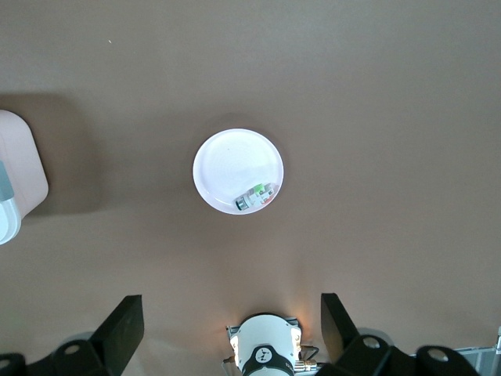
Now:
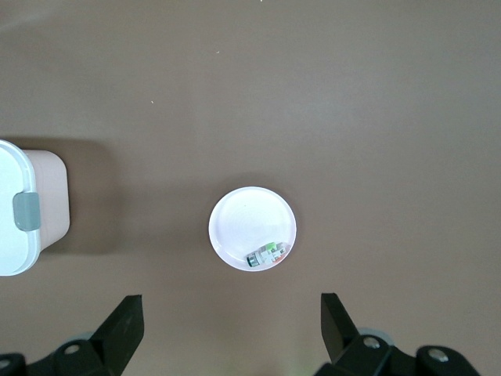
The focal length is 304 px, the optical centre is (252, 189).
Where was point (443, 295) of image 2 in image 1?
[429, 219]
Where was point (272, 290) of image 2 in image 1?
[264, 229]
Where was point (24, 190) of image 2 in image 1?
out of view
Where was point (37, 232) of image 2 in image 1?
[12, 201]
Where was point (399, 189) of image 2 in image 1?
[388, 117]
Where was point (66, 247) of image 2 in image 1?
[49, 208]
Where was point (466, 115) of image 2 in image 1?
[464, 27]
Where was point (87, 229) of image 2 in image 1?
[67, 189]
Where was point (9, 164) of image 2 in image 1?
out of view
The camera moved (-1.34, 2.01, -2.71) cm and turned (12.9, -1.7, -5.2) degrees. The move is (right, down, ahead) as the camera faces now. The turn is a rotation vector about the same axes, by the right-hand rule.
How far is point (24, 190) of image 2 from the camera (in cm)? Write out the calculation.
Match in image 1: out of view, so can't triangulate
Depth ≈ 50.2 cm
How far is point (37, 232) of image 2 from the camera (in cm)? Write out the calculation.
Match in image 1: (12, 201)
Lens distortion: small
Corrected for the turn = (12, 201) rotated by (-12.9, 1.7, 5.2) degrees = (17, 248)
Disparity in x = 17 − 37 = -20 px
Pixels from centre = 17 − 252 = -235 px
Depth = (focal length × move right − pixels from centre × move ahead) ÷ disparity = (304 × (-1.34) − (-235) × (-2.71)) ÷ (-20) = (-407.36 − 636.85) ÷ (-20) = -1044.21 ÷ (-20) = 52.2 cm
